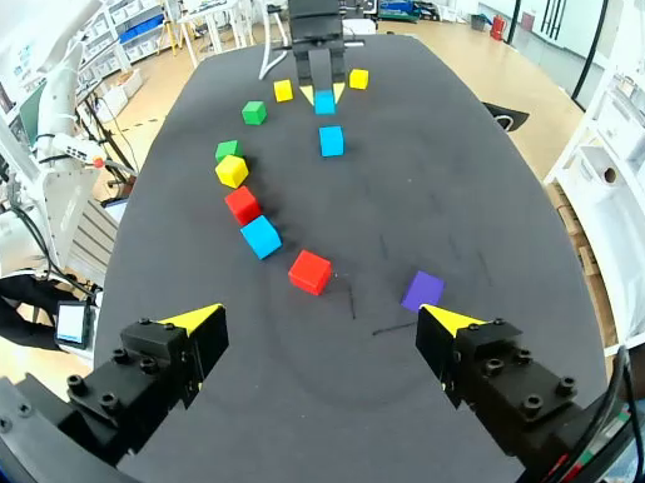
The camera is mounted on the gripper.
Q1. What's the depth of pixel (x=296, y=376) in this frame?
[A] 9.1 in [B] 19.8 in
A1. A

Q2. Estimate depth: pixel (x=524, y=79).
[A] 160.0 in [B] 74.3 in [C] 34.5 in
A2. B

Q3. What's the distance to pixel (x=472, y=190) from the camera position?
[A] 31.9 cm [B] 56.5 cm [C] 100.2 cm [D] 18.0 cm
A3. A

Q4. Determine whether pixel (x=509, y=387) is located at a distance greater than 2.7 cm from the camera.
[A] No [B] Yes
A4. B

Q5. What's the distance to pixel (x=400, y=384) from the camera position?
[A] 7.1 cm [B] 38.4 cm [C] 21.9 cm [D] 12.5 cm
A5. C

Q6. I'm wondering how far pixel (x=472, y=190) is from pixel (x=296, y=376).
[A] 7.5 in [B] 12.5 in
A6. B

